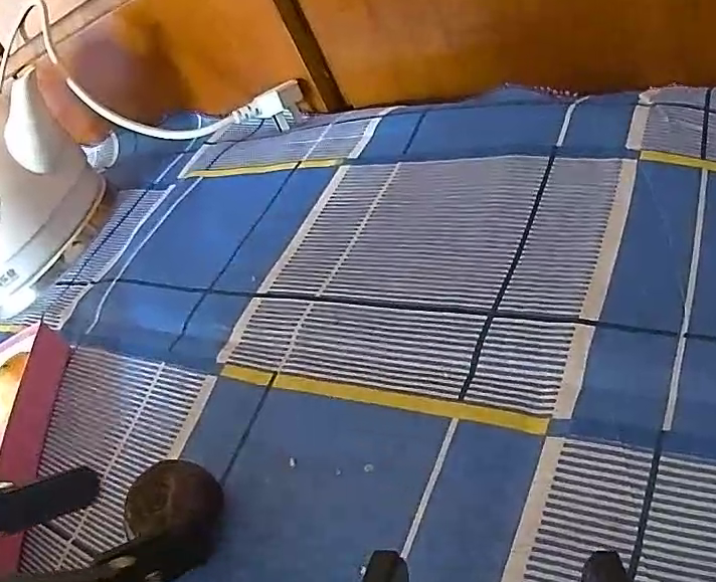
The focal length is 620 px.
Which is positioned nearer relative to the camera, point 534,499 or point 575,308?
point 534,499

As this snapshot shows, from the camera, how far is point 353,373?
0.268m

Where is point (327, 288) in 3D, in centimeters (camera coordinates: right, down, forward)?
(-1.6, -0.1, 31.2)

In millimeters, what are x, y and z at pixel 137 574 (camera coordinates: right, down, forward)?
(-77, 88, 181)

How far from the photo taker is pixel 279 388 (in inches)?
11.05

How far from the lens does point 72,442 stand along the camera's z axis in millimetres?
320

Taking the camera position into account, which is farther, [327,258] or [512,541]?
[327,258]

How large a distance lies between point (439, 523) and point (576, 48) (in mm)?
299

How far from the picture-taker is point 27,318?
45.6 centimetres

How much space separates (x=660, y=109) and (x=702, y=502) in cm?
22.4

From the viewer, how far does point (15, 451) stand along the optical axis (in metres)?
0.305

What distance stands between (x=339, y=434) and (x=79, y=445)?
0.551 ft

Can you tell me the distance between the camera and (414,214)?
326mm

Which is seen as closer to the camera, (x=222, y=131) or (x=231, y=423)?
(x=231, y=423)

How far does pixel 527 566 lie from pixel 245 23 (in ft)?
1.407

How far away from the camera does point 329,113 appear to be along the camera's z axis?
0.483 metres

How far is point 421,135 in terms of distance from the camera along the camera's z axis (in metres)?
0.375

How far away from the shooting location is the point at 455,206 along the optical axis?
316mm

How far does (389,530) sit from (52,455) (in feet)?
0.726

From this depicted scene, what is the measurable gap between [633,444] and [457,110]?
253 millimetres

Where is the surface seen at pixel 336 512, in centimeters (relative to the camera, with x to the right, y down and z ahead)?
(-1.0, 8.3, 22.4)

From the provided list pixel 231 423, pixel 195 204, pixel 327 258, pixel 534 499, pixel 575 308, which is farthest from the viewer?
pixel 195 204

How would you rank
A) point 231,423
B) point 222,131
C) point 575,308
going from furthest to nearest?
1. point 222,131
2. point 231,423
3. point 575,308
